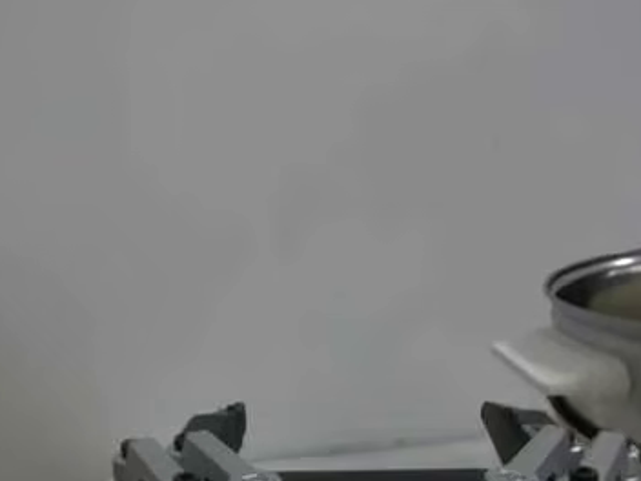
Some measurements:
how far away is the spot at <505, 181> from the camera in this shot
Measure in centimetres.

63.9 centimetres.

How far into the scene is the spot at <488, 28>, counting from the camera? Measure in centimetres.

62.0 centimetres.

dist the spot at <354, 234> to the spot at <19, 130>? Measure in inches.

14.6 inches.

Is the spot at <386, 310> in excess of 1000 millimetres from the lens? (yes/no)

No.

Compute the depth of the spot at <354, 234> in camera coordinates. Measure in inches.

25.6 inches.

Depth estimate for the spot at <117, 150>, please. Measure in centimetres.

64.4 centimetres.

